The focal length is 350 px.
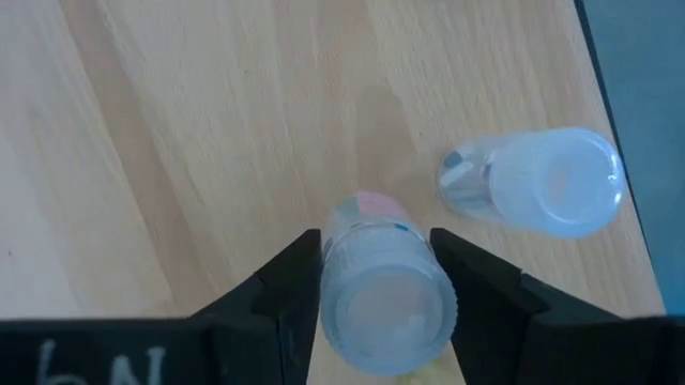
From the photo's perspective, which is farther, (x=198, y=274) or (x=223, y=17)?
(x=198, y=274)

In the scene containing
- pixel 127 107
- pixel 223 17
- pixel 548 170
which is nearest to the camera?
pixel 548 170

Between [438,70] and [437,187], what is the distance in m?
0.052

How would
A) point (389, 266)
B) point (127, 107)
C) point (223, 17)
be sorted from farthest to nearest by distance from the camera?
1. point (127, 107)
2. point (223, 17)
3. point (389, 266)

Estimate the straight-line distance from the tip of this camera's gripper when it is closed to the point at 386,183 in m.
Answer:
0.050

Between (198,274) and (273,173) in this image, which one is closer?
(273,173)

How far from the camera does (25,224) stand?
181mm

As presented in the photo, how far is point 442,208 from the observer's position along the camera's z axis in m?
0.156

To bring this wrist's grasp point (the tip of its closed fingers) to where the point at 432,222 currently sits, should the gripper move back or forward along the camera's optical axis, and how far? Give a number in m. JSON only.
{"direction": "forward", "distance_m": 0.046}

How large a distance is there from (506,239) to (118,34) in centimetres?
19.0

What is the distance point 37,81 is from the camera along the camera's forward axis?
0.587 ft

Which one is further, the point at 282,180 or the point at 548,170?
the point at 282,180

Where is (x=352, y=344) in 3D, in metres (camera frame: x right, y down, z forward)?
(0.003, 0.035, 0.079)

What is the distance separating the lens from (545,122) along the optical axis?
0.516 feet

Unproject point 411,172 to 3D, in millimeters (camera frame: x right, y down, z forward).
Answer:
(32, -8, 154)

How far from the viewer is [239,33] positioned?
145 millimetres

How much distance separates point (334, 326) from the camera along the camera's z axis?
0.079 m

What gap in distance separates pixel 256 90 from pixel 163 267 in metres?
0.113

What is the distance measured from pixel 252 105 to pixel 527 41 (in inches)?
4.97

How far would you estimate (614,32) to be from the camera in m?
0.712

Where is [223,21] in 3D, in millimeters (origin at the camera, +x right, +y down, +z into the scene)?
(-48, -71, 144)

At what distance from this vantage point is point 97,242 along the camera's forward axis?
0.185m

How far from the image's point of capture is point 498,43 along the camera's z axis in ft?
0.506

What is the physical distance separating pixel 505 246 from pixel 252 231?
11.5 centimetres

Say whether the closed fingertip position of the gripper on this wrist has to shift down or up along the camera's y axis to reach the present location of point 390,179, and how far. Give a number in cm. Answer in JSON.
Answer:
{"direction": "up", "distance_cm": 2.4}

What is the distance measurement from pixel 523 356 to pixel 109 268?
0.202 metres

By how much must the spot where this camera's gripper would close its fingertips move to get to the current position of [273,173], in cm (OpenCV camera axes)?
(-3.8, -2.6, 4.0)
